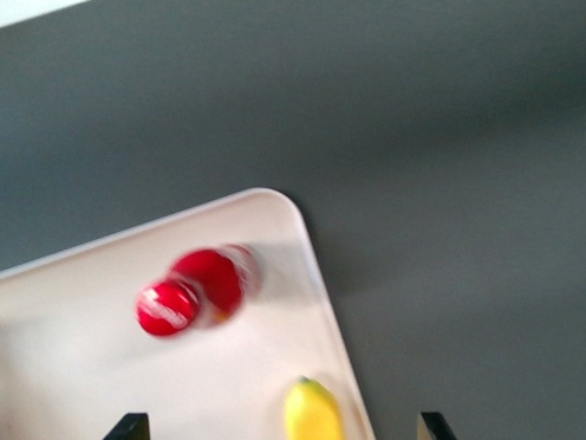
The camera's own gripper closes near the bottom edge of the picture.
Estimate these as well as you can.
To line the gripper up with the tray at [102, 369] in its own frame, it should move 0.169 metres left and 0.067 metres down.
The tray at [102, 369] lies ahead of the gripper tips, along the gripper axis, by 0.228 metres.
